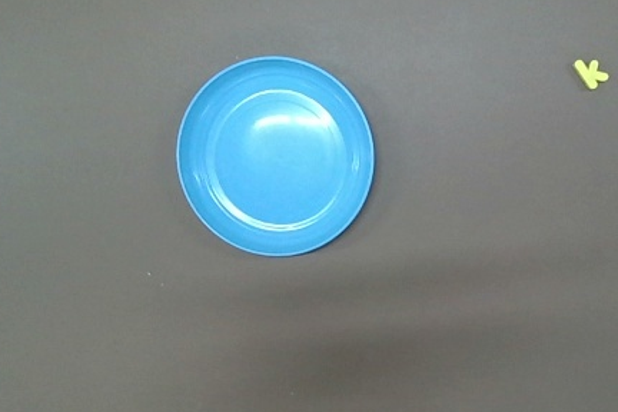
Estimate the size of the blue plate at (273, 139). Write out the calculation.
Real span ≈ 19.9 cm
Edge pixels: (275, 57), (275, 255)
Span in pixels = 255 - 57 = 198 px
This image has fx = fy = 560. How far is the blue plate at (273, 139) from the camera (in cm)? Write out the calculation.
Depth = focal length × real span / span in pixels = 560 × 19.9 / 198 = 56.3 cm
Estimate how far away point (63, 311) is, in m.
0.602
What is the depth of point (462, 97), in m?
0.568
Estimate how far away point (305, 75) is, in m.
0.552
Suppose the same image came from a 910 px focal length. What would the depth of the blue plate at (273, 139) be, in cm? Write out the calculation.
Depth = focal length × real span / span in pixels = 910 × 19.9 / 198 = 91.5 cm
